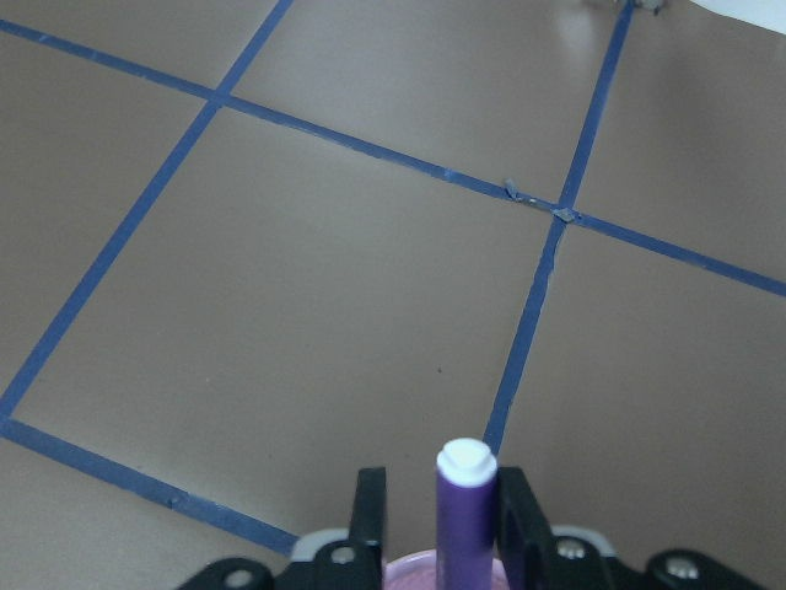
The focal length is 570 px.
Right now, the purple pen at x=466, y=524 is 1.3cm from the gripper tips.
